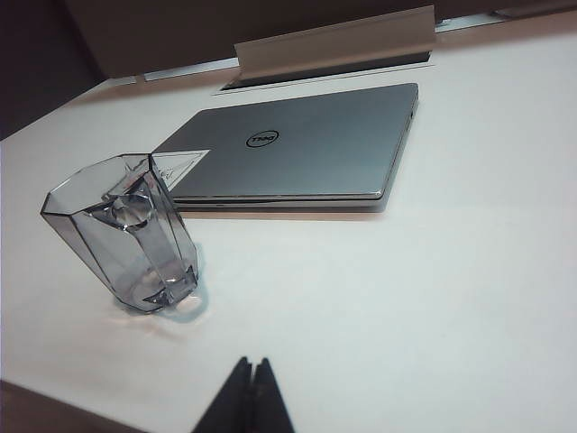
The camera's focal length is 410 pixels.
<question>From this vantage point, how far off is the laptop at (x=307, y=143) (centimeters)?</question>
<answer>43.1 cm</answer>
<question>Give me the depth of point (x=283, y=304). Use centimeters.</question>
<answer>28.5 cm</answer>
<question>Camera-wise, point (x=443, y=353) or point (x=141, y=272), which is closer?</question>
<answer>Point (x=443, y=353)</answer>
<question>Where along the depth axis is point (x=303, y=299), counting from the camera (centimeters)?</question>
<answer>28.4 cm</answer>
